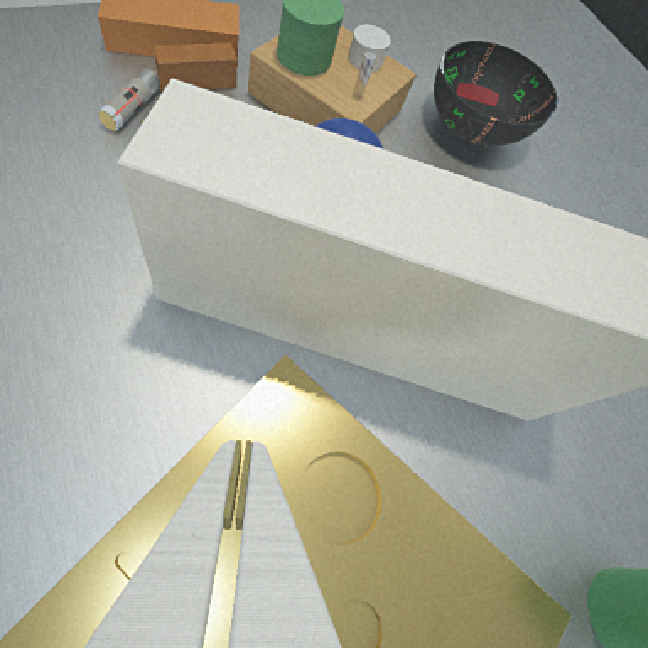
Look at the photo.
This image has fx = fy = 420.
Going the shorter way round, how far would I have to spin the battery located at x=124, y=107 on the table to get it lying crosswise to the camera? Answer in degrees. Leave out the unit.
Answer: 67
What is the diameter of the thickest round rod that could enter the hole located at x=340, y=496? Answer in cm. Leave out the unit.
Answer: 4
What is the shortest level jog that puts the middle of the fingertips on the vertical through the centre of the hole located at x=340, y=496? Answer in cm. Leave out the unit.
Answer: 5
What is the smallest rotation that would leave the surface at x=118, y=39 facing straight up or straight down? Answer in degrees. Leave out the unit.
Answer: 90
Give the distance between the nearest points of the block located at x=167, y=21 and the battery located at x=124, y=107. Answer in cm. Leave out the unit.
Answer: 3
